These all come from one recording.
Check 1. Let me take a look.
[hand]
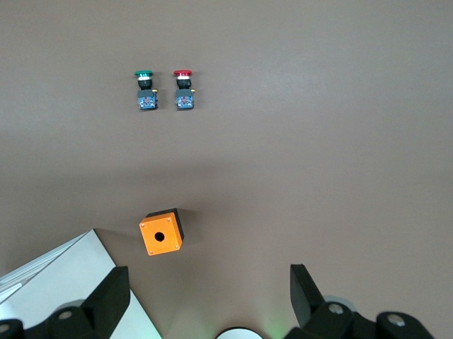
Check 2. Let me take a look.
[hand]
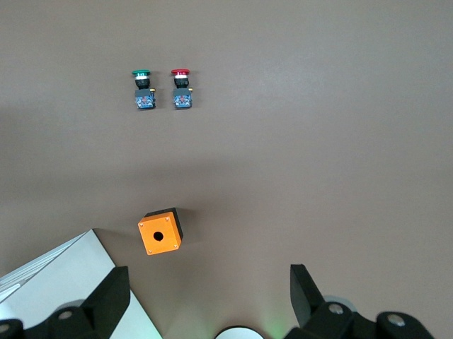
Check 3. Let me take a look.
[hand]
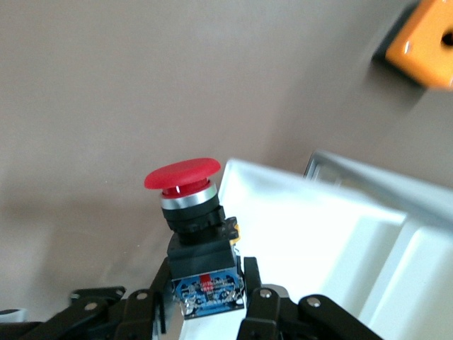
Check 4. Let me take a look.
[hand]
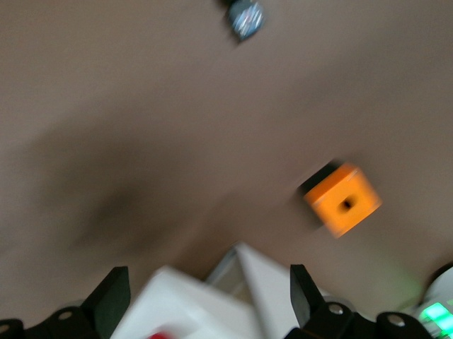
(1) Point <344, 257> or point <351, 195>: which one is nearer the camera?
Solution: point <351, 195>
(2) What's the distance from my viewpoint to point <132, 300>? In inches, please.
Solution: 18.8
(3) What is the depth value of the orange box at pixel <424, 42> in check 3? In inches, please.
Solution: 11.4
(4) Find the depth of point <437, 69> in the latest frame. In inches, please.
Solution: 16.8
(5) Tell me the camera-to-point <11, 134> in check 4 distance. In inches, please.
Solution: 14.7
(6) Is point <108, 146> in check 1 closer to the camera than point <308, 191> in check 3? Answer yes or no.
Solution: no
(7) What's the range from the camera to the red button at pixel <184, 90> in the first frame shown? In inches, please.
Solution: 22.4
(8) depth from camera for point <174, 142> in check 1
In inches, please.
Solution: 24.5
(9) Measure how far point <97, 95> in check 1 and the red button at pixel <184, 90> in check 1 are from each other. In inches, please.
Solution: 7.9
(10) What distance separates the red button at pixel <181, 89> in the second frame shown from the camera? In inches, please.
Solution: 22.4
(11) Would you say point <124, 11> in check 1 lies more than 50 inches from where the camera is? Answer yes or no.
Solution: no
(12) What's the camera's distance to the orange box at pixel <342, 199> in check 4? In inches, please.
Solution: 15.8
